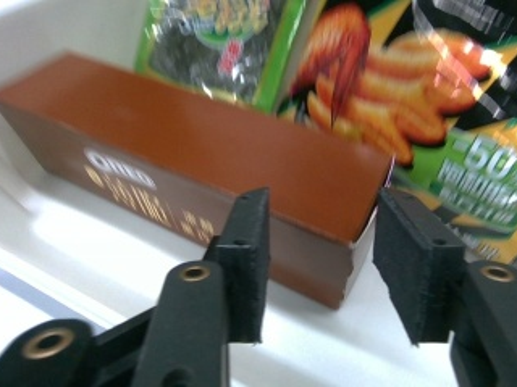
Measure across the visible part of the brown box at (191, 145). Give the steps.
True span ≈ 6.4 cm
Opposite edges: (155, 221), (213, 102)
Span in the image = √((213 − 155)² + (221 − 102)²) = 132 px
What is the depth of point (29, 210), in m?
0.178
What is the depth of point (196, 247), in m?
0.169
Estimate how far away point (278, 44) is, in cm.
19.6
